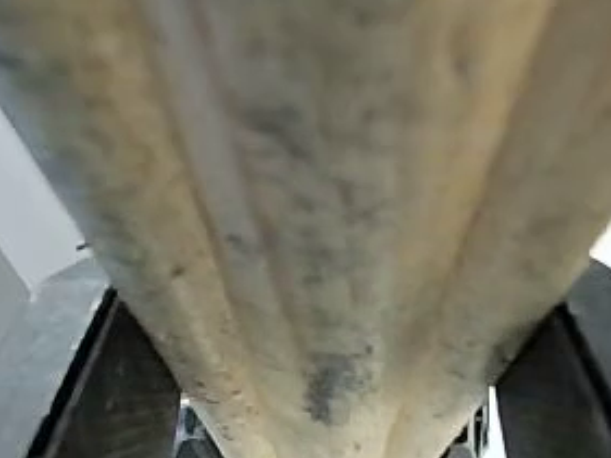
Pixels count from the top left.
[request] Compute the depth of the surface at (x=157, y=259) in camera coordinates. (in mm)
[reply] 60 millimeters or so.
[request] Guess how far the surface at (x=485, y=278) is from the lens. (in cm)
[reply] 6.1 centimeters or so.
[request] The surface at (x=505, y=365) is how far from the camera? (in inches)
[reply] I'd say 3.0 inches.
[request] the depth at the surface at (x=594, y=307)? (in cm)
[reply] The surface at (x=594, y=307) sits about 6.6 centimeters away.
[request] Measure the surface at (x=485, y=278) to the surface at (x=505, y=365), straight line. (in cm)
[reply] 2.1 centimeters
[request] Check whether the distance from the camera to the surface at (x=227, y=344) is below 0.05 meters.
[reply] No.
